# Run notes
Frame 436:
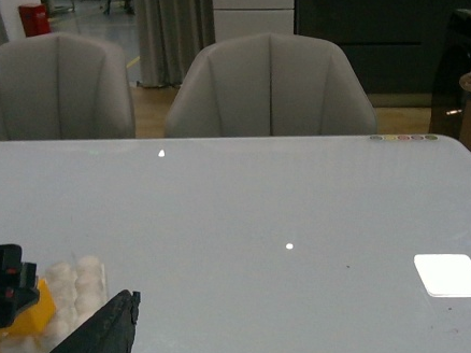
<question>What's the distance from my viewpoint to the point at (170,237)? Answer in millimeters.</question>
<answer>585mm</answer>
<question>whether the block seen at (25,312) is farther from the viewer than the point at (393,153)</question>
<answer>nope</answer>
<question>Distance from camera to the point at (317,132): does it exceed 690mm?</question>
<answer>yep</answer>
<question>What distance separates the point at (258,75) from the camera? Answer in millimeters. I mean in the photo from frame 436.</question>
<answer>998mm</answer>
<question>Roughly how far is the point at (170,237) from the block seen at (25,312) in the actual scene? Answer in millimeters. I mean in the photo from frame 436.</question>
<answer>236mm</answer>
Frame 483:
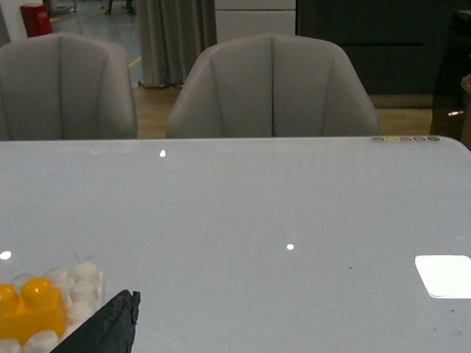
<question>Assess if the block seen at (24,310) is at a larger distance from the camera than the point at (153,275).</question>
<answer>nope</answer>
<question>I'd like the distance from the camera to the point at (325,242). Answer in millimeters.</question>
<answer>556mm</answer>
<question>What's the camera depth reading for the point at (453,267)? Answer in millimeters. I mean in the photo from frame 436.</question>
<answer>498mm</answer>
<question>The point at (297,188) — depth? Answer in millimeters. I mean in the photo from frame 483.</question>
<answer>697mm</answer>
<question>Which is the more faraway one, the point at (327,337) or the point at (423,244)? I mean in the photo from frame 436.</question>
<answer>the point at (423,244)</answer>
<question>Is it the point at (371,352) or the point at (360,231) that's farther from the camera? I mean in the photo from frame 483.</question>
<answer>the point at (360,231)</answer>
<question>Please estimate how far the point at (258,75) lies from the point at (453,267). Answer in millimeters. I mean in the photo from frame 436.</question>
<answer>642mm</answer>
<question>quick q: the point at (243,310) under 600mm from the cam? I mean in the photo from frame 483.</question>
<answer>yep</answer>
